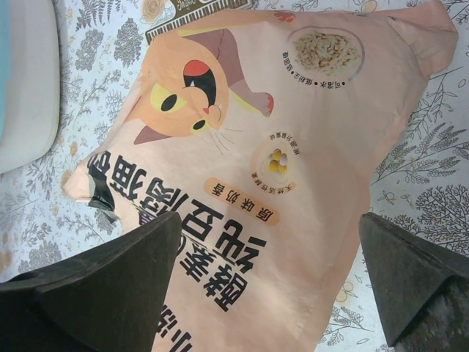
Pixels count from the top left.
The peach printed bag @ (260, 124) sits 68 mm from the gripper's fingertips.
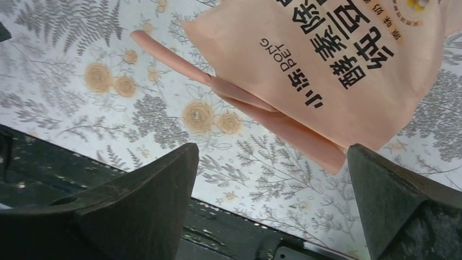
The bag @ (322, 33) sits 116 mm from the gripper's fingertips.
